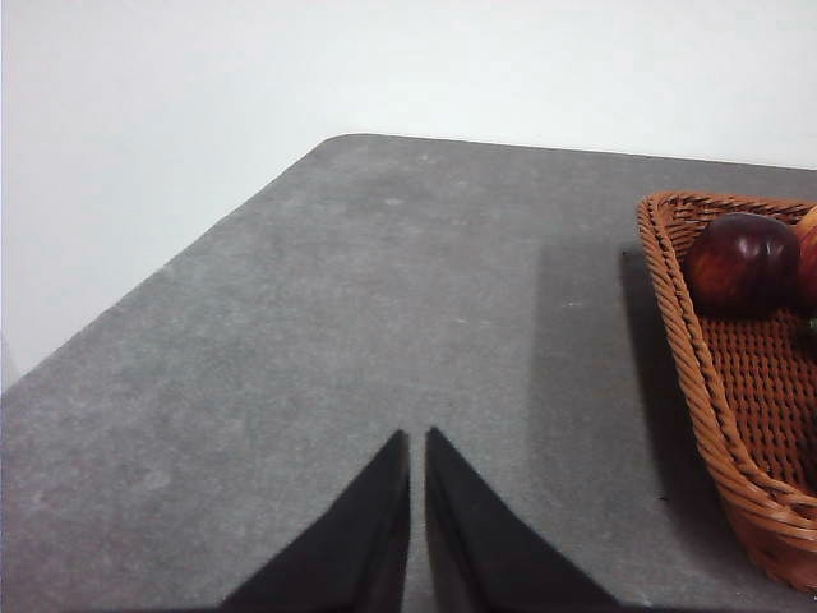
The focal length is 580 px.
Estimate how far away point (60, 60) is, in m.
0.75
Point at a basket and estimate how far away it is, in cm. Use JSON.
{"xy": [747, 373], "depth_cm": 32.0}
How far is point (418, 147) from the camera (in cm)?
73.9
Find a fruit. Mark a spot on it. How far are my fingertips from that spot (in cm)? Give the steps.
Where the fingertips would meet: pixel (422, 446), depth ~ 12.3 cm
Fruit: pixel (742, 261), depth ~ 33.5 cm
Forward = object depth - fingertip depth = 33.5 - 12.3 = 21.2 cm
Right of the fingertips ~ 18.5 cm
Down from the fingertips ~ -5.6 cm
Total distance = sqrt(forward**2 + right**2 + down**2) = sqrt(21.2**2 + 18.5**2 + (-5.6)**2) = 28.7 cm
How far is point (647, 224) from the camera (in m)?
0.37
